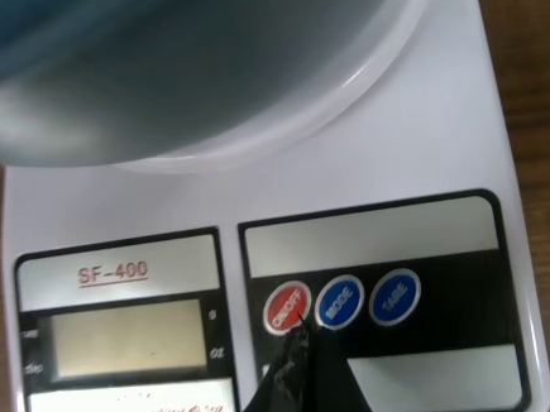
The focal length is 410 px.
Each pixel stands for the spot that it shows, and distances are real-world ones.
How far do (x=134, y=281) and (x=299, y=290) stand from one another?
0.049 m

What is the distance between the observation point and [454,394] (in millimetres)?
97

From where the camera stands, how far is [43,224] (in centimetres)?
13.4

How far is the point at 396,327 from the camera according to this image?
0.334ft

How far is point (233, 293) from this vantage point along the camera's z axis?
0.115 meters

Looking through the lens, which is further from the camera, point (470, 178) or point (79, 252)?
point (79, 252)

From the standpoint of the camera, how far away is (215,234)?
117 millimetres

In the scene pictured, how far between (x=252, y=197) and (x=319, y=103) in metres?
0.031

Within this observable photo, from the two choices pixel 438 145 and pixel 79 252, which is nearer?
pixel 438 145

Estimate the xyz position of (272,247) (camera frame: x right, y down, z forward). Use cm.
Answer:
(0.0, 1.1, 11.2)

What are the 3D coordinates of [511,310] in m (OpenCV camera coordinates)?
(0.058, 0.026, 0.094)

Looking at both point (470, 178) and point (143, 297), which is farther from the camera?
point (143, 297)

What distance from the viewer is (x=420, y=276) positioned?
0.101 metres

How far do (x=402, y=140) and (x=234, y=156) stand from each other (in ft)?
0.151

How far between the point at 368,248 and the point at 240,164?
0.042m

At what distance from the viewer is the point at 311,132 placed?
11.1 cm

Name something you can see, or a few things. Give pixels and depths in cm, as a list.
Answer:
- grey display [127, 338]: 12.4 cm

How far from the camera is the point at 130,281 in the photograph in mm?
124
